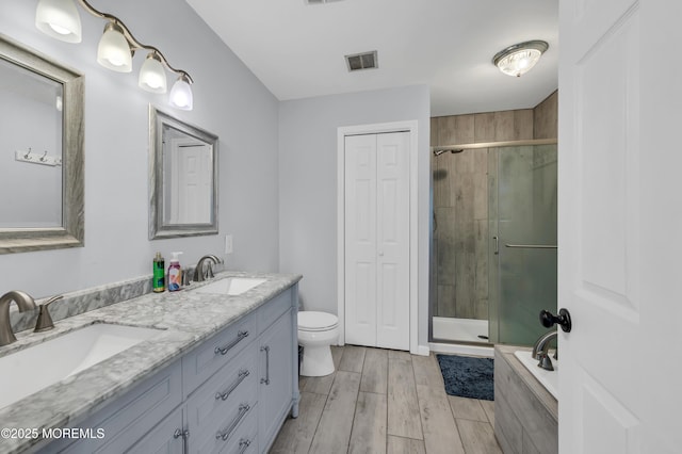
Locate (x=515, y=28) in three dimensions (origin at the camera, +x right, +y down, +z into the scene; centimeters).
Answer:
(116, -132, 179)

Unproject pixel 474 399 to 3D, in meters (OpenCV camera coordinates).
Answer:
(0.93, 1.20, 1.89)

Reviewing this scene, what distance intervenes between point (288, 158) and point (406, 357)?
88.4 inches

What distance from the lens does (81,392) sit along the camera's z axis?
54cm

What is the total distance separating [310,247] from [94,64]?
79.6 inches

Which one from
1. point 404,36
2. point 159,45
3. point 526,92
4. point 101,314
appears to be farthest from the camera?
point 526,92

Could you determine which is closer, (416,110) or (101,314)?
(101,314)

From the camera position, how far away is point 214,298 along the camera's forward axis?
3.99 ft

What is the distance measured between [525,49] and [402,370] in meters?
2.62

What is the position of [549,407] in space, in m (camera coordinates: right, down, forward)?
(0.79, 0.69, 1.03)

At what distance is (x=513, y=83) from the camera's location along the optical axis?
8.28 feet

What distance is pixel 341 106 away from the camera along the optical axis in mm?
2686

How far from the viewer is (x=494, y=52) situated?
2.04 metres

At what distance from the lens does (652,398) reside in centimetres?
49

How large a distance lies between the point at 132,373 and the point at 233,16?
197 cm

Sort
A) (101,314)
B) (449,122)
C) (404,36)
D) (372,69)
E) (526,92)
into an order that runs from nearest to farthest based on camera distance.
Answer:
(101,314) < (404,36) < (372,69) < (526,92) < (449,122)

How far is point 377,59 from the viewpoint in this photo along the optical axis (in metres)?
2.13

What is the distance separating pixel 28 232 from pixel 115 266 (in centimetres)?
33

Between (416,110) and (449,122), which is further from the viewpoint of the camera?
(449,122)

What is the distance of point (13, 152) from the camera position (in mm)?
860

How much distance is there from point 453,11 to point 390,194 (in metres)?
1.39

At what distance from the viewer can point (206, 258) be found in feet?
5.21

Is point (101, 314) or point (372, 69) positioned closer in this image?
point (101, 314)
